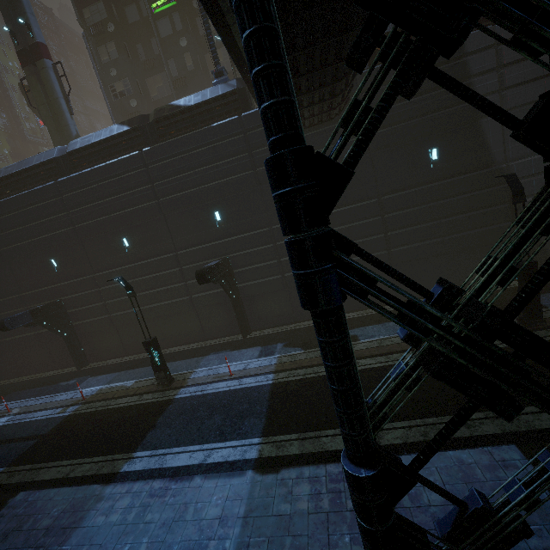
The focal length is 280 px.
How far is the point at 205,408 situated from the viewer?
35.0 feet

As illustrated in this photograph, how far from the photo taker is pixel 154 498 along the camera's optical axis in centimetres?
738

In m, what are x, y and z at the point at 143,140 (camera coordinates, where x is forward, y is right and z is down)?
(15.73, -7.55, -7.70)

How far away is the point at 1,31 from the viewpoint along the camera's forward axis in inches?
1901

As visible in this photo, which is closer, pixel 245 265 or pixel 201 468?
pixel 201 468

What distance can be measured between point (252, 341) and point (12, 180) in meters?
18.3

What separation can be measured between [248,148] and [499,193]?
1286cm

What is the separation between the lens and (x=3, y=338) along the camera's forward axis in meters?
20.0

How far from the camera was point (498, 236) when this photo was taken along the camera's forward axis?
13.9 meters

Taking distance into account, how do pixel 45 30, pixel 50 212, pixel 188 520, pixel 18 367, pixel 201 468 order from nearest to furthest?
1. pixel 188 520
2. pixel 201 468
3. pixel 50 212
4. pixel 18 367
5. pixel 45 30

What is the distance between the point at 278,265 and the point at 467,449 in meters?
11.4

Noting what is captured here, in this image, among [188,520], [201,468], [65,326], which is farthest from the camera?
[65,326]

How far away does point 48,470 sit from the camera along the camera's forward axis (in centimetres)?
959

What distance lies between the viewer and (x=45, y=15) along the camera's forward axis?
55.7m

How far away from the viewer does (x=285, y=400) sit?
32.5ft

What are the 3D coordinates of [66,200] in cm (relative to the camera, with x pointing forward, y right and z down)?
(1677, -1271, -453)

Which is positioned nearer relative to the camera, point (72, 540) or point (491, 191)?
point (72, 540)

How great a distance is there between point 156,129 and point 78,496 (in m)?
16.6

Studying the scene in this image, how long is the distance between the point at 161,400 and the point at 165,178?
38.5 ft

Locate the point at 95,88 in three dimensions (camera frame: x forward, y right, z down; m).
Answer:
(66.75, -43.49, -45.37)

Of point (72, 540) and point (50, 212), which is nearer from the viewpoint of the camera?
point (72, 540)

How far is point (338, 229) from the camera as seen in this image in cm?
1495

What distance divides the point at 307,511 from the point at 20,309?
2278 cm
